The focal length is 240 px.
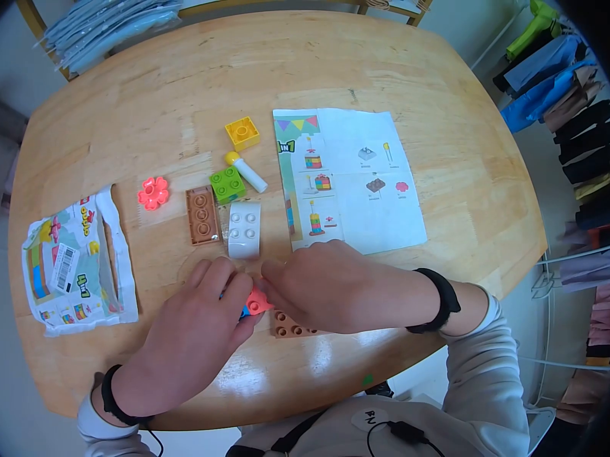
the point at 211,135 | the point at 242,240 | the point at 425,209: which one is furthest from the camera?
the point at 425,209

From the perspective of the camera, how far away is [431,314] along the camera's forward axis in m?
0.159

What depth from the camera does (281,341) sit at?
0.752 feet

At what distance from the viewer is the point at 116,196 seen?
22.9 centimetres

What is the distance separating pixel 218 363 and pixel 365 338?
168 mm

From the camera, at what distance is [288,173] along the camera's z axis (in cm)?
27.0

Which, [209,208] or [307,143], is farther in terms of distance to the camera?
[307,143]

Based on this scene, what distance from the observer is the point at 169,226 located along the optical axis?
233 millimetres

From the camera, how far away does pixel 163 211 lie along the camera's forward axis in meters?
0.235

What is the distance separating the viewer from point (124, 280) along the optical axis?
0.681 feet

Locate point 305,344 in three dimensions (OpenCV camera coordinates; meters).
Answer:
(0.003, 0.126, 0.234)

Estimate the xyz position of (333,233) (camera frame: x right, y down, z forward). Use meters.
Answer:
(0.032, 0.006, 0.265)

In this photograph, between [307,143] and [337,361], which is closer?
[337,361]

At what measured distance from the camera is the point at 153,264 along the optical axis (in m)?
0.223

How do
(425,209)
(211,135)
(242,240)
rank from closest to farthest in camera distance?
(242,240), (211,135), (425,209)

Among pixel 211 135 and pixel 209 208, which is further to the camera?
pixel 211 135

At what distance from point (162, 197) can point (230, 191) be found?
8.1 cm

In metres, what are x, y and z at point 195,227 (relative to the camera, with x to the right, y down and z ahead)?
(-0.116, -0.002, 0.232)

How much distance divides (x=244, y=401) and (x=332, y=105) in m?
0.406

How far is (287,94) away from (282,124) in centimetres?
6.1

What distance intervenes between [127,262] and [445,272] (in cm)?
40.9

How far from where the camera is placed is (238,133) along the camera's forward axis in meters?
0.251

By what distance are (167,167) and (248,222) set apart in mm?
135
